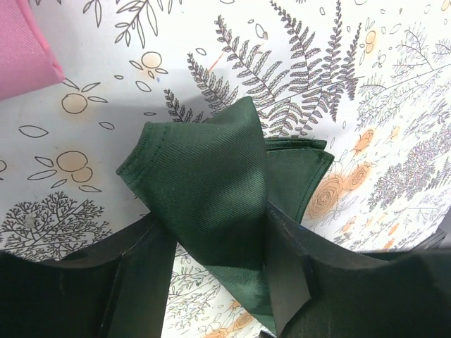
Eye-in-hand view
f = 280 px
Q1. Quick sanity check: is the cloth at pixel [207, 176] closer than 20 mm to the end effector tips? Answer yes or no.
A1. No

